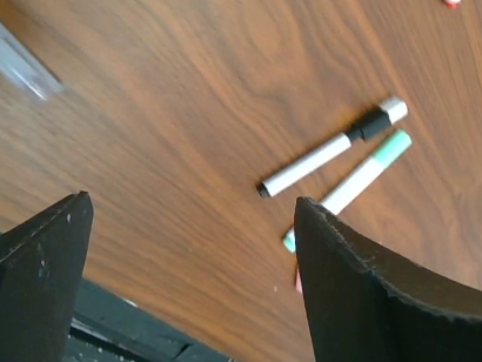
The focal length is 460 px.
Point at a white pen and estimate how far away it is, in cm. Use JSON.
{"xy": [392, 109], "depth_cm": 31.5}
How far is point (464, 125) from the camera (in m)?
0.385
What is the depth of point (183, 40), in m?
0.232
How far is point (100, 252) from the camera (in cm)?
26.9
